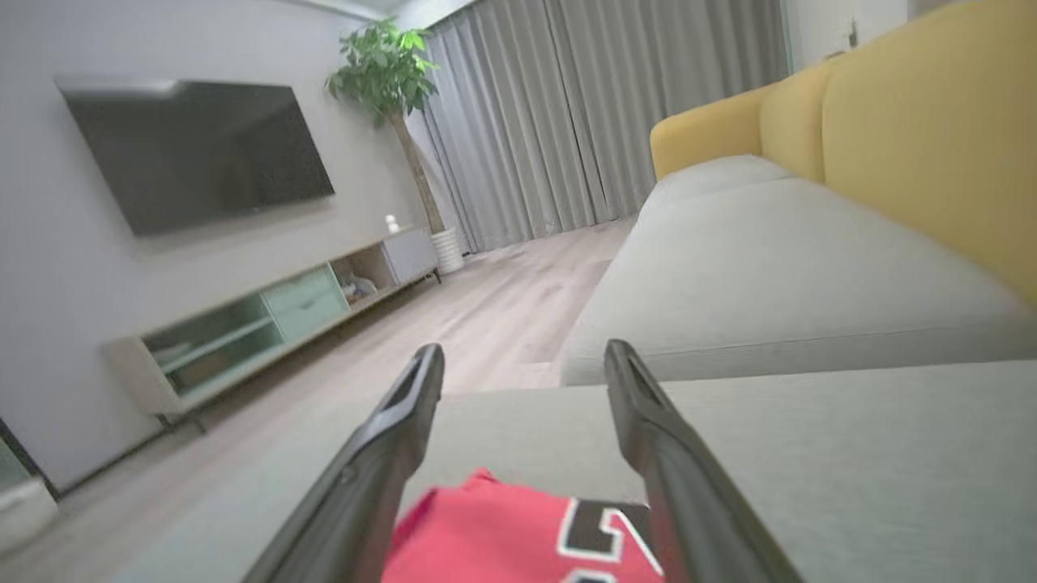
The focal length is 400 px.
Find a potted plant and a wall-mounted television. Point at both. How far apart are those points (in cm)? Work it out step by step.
Potted plant: pixel (383, 82), depth: about 299.0 cm
Wall-mounted television: pixel (203, 148), depth: about 200.1 cm
Difference in the image plane: about 110.3 cm
Depth difference = 299.0 - 200.1 = 98.9 cm
Total distance = sqrt(difference in the image plane^2 + depth difference^2) = sqrt(110.3^2 + 98.9^2) = 148.1 cm
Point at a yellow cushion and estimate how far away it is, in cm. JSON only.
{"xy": [930, 100], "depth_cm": 58.6}
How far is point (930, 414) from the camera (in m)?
0.25
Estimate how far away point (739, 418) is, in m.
0.31
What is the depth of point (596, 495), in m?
0.27
